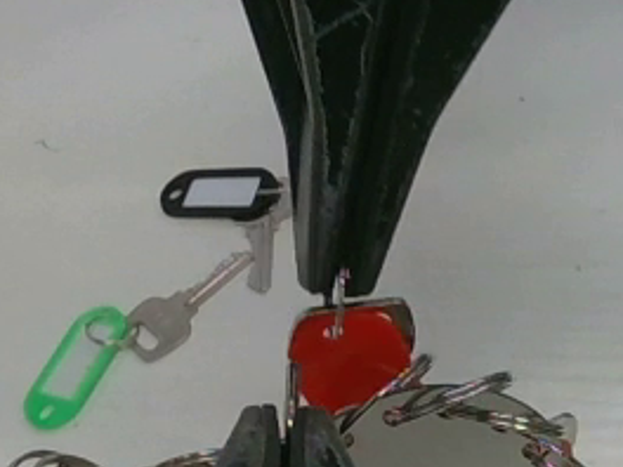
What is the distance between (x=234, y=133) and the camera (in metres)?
0.37

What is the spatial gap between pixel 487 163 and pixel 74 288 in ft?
0.50

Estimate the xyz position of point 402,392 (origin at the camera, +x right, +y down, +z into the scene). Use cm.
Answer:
(1.5, 2.6, 14.6)

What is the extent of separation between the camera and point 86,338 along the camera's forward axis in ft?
1.02

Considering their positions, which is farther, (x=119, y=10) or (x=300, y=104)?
(x=119, y=10)

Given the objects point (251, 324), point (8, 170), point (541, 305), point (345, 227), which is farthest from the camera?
point (8, 170)

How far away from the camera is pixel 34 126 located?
0.41 m

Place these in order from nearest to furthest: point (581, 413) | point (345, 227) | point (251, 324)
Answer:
point (345, 227) → point (581, 413) → point (251, 324)

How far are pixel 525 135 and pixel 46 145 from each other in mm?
203

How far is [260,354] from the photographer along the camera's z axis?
0.29m

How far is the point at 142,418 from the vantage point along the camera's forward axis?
0.28m

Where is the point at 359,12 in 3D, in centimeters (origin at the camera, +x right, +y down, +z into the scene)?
(0.6, -2.9, 12.3)

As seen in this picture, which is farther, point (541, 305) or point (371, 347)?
point (541, 305)

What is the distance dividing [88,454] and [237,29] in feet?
0.71

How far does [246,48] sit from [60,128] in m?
0.09

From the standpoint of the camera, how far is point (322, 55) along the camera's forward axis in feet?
0.42

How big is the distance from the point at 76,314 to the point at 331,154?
0.21 metres

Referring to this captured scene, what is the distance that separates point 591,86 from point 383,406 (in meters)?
0.23

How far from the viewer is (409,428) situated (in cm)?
14.4

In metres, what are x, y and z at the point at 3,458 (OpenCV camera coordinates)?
(-0.098, 0.072, 0.286)

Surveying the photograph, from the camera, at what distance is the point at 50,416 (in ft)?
0.96

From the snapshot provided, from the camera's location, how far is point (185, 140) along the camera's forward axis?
37.7 centimetres

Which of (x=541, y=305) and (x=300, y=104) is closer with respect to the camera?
(x=300, y=104)
